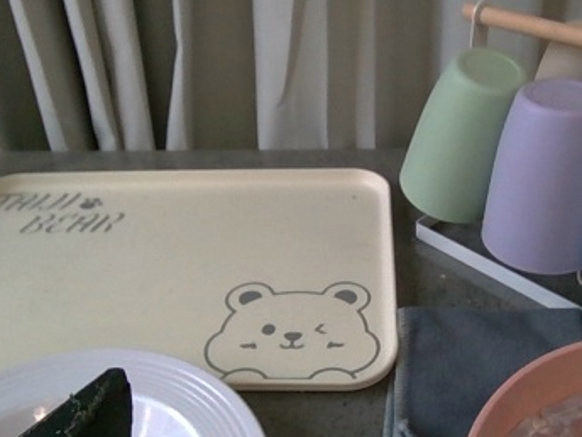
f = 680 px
Between the spot at pixel (56,24) and the spot at pixel (9,280), the more distant from the lens is the spot at pixel (56,24).
In this image, the depth of the spot at pixel (181,304) is roughly 0.497 meters.
The camera is separated from the spot at pixel (242,424) by 0.356 meters.
